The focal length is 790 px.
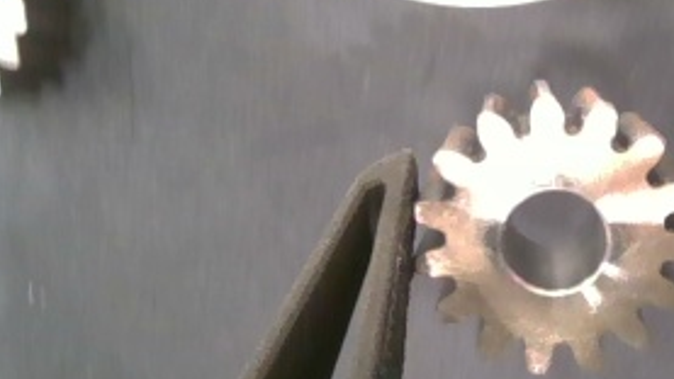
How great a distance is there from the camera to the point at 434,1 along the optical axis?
0.604 feet

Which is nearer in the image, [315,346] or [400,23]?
[315,346]

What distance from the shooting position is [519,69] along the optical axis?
189mm

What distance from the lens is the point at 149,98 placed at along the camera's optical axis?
21.0cm

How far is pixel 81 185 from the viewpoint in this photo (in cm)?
21.7

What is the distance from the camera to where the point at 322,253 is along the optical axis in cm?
9.7

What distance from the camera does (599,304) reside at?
0.107 m

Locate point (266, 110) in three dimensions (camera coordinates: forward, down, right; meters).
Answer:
(0.204, -0.020, -0.016)

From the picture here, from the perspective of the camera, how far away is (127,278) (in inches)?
8.58

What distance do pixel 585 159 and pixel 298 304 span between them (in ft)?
0.145

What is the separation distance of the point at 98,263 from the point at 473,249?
13.6 centimetres

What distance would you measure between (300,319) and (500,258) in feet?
0.111

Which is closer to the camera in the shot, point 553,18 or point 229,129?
point 553,18

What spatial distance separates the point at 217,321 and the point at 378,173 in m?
0.116

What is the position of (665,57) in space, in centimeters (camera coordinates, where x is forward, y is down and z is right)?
(18.1, -3.2, 7.9)

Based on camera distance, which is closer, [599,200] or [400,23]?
[599,200]

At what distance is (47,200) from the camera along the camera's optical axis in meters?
0.220
